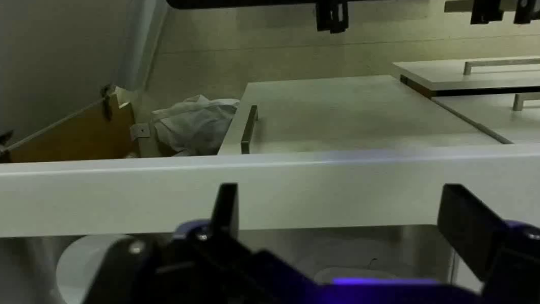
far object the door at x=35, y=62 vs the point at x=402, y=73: the point at x=402, y=73
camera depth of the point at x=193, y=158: 54.3 cm
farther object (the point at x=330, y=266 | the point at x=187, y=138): the point at x=187, y=138
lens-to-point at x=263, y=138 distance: 69.9 cm
